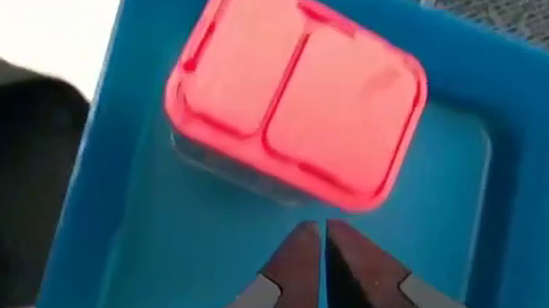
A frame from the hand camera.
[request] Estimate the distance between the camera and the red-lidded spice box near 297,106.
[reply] 4.2 in
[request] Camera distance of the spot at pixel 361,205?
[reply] 4.3 in
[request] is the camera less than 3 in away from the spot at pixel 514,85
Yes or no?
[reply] no
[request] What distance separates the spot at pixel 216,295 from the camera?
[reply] 7.2 in
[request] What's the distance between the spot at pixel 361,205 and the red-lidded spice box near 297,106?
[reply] 1.2 in
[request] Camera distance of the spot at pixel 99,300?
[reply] 6.7 in
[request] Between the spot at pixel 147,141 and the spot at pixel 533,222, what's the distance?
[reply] 6.7 in
